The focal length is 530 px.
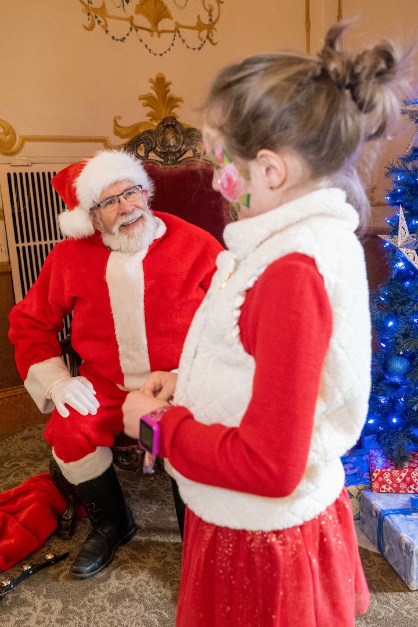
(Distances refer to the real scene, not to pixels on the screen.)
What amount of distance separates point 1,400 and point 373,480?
2056mm

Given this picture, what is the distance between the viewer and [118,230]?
199cm

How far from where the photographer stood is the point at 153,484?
2.54 metres

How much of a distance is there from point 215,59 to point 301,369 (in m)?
3.19

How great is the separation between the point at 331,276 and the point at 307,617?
0.51m

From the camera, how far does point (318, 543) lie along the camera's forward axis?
0.84 m

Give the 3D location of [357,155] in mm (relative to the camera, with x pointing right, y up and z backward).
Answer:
(216, 230, -776)

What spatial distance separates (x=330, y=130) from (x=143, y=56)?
9.07 feet

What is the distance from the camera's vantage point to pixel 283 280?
0.66m

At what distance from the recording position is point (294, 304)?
64 cm

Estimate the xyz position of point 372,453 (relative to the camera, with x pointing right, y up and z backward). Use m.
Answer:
(0.65, -0.56, -2.13)

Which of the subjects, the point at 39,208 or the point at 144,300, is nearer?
the point at 144,300

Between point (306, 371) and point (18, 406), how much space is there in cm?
277

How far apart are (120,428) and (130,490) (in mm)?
614

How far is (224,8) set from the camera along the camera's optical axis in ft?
10.9

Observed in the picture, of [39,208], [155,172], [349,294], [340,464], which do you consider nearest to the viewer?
[349,294]

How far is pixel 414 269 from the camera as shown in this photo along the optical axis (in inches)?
78.1

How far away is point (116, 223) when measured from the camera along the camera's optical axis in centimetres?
198

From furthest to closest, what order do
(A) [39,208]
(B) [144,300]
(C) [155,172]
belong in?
1. (A) [39,208]
2. (C) [155,172]
3. (B) [144,300]

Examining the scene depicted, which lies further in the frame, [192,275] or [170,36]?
[170,36]

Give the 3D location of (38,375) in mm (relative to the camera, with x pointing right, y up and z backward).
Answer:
(-642, -234, -2002)

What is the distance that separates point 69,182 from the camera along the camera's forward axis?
211 cm
